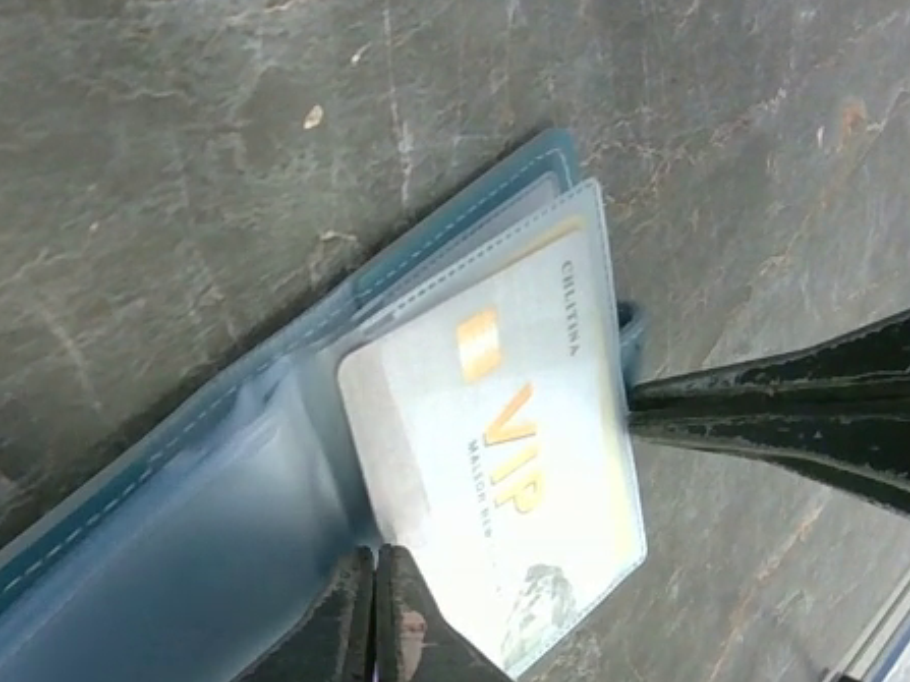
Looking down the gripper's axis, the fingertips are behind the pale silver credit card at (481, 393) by 22 millimeters.
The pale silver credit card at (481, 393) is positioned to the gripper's right.
